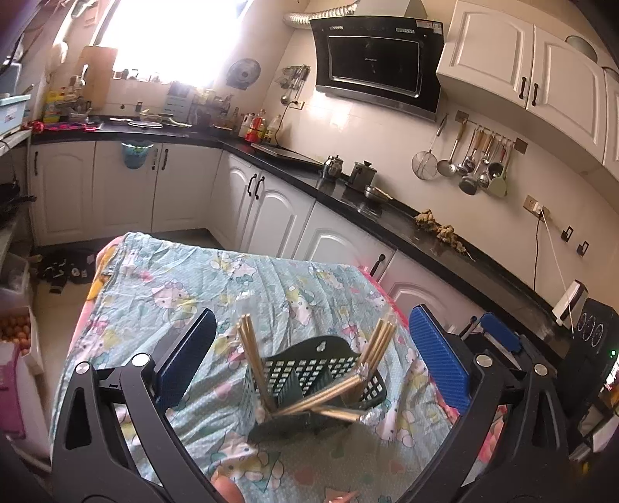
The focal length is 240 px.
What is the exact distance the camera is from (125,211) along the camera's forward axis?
107.8 centimetres

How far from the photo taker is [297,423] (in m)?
0.23

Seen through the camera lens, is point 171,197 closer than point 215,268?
No

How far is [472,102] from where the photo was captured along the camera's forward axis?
2.716 ft

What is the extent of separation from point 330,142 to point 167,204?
1.15 metres

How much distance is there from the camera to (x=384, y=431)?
305 millimetres

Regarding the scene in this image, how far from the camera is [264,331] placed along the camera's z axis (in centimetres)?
43.6

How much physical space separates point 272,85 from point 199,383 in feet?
7.37

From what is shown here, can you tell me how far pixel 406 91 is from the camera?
3.382 feet

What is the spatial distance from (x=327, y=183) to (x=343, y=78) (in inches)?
32.01

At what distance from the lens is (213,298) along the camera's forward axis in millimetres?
459

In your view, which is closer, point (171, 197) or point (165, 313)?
point (165, 313)

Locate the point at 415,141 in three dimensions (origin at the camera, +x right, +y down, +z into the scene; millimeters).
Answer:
(600, -593, 1158)

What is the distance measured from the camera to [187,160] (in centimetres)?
123.3

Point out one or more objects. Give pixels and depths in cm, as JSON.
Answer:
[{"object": "dark green utensil holder", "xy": [315, 380], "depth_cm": 30.4}, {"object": "pale blue cartoon-print cloth", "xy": [217, 282], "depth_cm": 50.4}]

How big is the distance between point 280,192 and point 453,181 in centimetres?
90.5

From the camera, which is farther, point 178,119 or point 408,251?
point 178,119

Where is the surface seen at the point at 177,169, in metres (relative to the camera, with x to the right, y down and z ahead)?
(-0.783, -0.459, 1.215)
